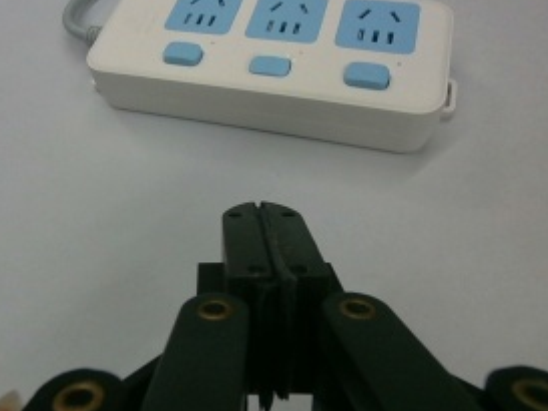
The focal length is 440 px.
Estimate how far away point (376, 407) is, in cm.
5.3
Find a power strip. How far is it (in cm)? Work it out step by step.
Position in the image: (280, 53)
Edges: (92, 49), (448, 78)
Span in the image = sqrt((448 - 92)^2 + (78 - 49)^2) = 357 px
Real span ≈ 16.5 cm
Depth = focal length * real span / span in the image = 440 * 16.5 / 357 = 20.3 cm
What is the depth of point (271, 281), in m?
0.080
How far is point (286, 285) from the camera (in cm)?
7.8
